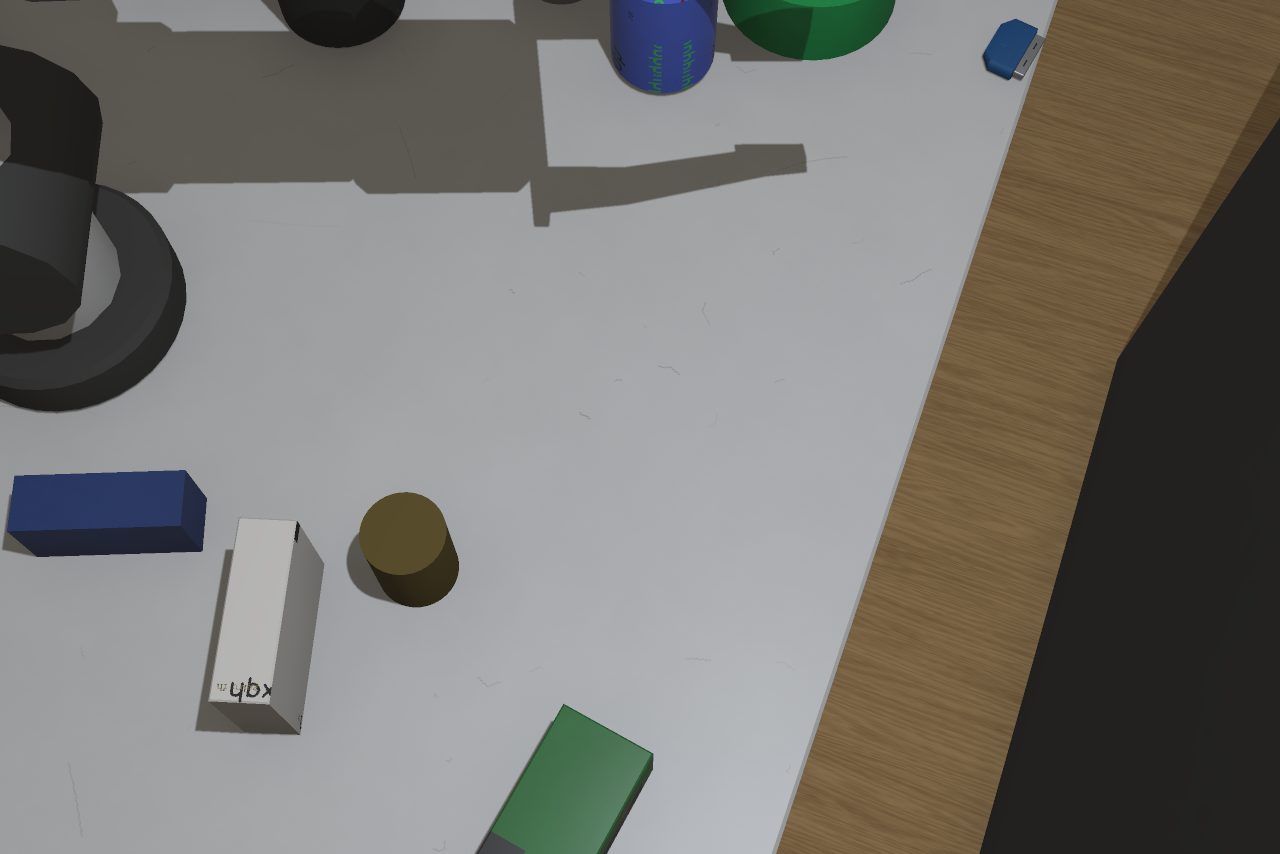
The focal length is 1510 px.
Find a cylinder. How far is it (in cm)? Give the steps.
Position in the image: (409, 549)
Edge pixels: (372, 568), (448, 530)
Span in the image = sqrt((448 - 372)^2 + (568 - 530)^2) = 85 px
True span: about 3.9 cm
Depth = focal length * true span / span in the image = 1510 * 3.9 / 85 = 69.3 cm
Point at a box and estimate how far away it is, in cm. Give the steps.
Position in the image: (267, 627)
Edge pixels: (252, 731), (282, 519)
Span in the image = sqrt((282 - 252)^2 + (731 - 519)^2) = 214 px
True span: about 10.2 cm
Depth = focal length * true span / span in the image = 1510 * 10.2 / 214 = 72.0 cm
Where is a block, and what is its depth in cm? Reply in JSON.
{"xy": [107, 513], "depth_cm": 72.9}
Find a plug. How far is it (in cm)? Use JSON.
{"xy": [1012, 49], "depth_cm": 87.2}
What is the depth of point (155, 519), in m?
0.73
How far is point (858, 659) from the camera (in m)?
1.37
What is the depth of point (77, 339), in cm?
77.1
